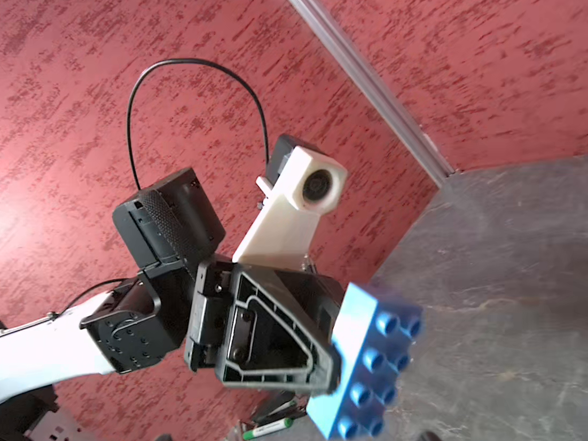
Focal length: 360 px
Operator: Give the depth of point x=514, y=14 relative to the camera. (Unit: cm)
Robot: 50.0 cm.
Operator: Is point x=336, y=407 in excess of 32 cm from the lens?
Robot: Nope.
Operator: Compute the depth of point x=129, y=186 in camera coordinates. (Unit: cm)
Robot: 71.9 cm.
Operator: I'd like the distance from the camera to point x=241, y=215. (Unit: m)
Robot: 0.773 m.
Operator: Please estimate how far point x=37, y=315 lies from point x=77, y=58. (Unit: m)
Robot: 0.461 m.
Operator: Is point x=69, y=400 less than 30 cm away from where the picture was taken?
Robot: Nope.
